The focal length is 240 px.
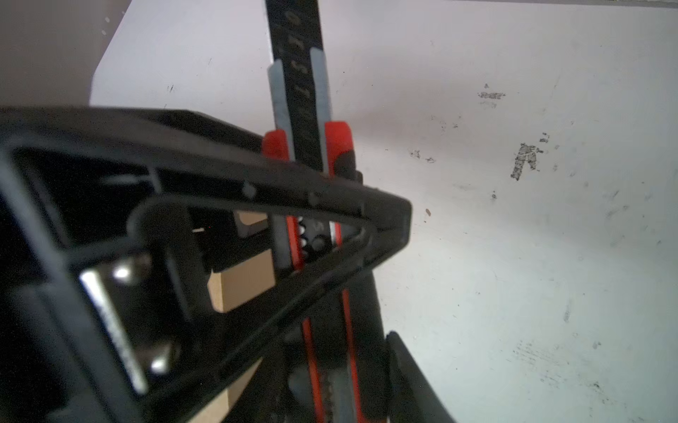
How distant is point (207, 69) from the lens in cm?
44.0

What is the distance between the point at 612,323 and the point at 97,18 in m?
1.020

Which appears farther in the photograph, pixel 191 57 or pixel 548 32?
pixel 191 57

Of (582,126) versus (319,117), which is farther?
(582,126)

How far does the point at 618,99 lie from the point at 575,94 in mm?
42

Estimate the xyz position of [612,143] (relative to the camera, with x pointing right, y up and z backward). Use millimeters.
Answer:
(312, 69, -269)

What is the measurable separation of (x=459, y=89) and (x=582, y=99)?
0.452 ft

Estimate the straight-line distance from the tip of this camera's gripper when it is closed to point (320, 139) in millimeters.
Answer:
73

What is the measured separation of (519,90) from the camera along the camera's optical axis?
30.6 cm

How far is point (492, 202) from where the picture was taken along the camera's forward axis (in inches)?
11.16

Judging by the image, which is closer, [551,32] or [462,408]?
[462,408]

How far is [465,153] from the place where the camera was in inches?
11.94

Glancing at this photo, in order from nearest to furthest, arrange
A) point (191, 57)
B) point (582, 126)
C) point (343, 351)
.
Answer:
point (343, 351) → point (582, 126) → point (191, 57)

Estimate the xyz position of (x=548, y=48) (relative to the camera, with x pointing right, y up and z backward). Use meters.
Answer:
(0.275, 0.196, -0.310)

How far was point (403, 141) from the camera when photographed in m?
0.325

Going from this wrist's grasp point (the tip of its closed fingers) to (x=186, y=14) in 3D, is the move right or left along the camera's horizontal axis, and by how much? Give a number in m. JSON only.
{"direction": "left", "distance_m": 0.311}

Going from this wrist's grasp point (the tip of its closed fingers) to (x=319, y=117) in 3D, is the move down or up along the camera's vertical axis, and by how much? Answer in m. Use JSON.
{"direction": "up", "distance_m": 0.078}

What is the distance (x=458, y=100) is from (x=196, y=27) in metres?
0.513

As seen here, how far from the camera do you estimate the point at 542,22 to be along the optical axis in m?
0.320

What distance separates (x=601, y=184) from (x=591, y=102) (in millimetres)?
97

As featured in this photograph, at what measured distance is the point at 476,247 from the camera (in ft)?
0.907

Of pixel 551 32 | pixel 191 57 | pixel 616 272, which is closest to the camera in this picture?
pixel 616 272

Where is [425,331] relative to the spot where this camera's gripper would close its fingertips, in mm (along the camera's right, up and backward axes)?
(100, -80, -175)

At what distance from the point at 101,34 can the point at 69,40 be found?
6.5cm

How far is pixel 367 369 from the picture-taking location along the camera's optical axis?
0.072 meters

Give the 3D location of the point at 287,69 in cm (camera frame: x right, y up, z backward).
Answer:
(-1.6, 4.1, -7.5)

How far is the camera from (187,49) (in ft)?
1.527
